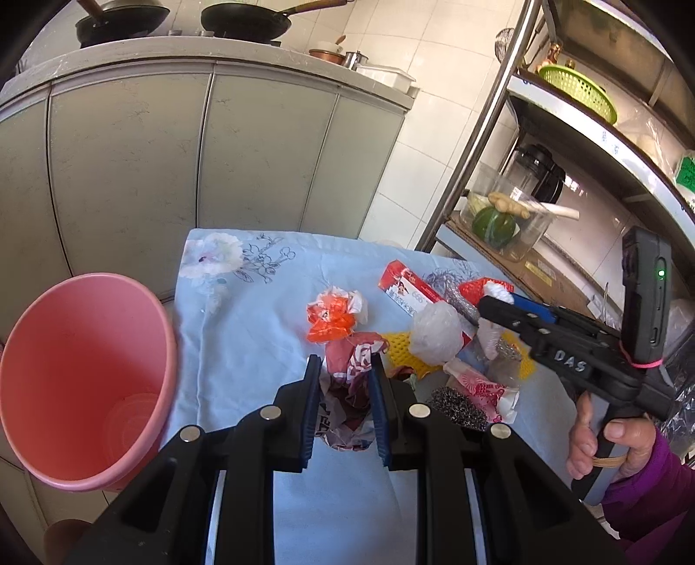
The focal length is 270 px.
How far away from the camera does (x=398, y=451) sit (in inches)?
2.64

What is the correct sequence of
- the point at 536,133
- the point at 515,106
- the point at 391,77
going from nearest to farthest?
the point at 515,106
the point at 536,133
the point at 391,77

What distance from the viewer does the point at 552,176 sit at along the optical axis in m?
0.493

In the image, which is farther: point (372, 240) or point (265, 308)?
point (372, 240)

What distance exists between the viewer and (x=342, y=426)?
0.111m

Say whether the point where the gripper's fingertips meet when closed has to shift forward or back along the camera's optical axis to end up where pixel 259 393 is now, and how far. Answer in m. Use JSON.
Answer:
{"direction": "forward", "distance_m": 0.066}

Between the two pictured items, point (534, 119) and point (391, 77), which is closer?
point (534, 119)

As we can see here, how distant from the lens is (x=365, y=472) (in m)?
0.173

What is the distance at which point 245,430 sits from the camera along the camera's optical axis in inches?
2.71

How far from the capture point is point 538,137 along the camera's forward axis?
22.11 inches

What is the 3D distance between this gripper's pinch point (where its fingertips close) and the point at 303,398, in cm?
4.4

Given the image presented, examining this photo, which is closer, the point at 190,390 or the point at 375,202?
the point at 190,390

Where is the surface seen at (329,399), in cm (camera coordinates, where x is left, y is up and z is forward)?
(0.7, -4.7, 11.4)

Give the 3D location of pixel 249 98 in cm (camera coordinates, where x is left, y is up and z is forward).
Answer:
(23.4, 47.8, 49.4)

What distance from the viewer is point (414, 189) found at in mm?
995

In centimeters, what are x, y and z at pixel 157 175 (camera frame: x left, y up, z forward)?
(44.1, 28.0, 46.6)

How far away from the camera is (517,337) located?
0.348 meters

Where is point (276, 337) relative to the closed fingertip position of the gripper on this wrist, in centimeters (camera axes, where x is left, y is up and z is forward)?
(6.4, -0.5, 11.2)

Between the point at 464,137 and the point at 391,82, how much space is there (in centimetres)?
32.9

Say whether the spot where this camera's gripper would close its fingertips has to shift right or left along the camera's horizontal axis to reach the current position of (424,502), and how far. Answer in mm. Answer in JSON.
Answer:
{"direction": "right", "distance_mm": 19}

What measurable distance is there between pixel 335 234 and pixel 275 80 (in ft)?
2.342

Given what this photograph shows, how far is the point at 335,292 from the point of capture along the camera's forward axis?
0.855 feet

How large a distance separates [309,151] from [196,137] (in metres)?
0.363

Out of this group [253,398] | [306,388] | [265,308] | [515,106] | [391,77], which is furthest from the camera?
[391,77]

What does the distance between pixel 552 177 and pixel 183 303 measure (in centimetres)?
81.4

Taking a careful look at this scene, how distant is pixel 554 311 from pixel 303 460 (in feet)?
0.746

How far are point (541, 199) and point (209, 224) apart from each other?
921mm
